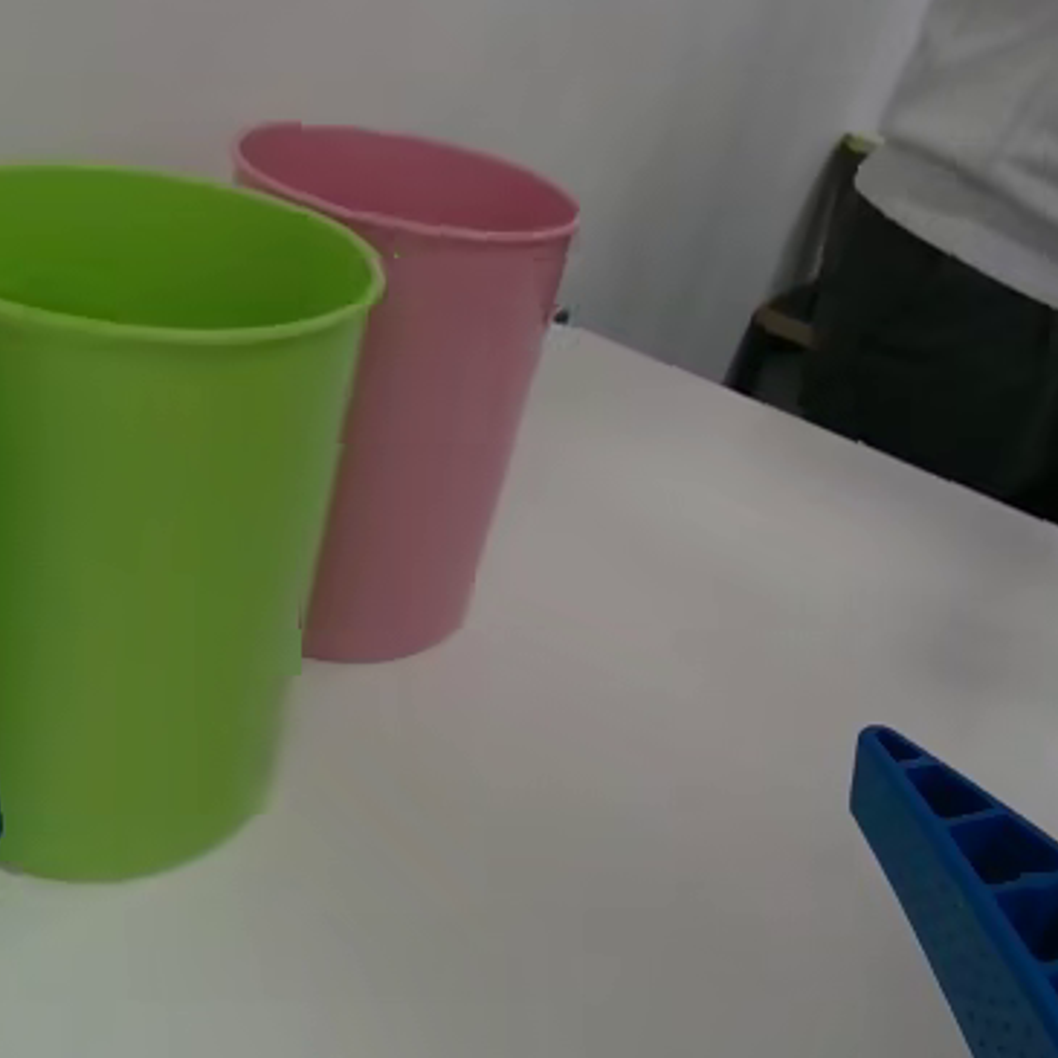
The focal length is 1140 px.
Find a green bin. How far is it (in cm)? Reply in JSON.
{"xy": [114, 459], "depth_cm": 32.5}
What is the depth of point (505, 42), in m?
0.795
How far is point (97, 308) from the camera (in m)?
0.461
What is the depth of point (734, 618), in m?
0.649
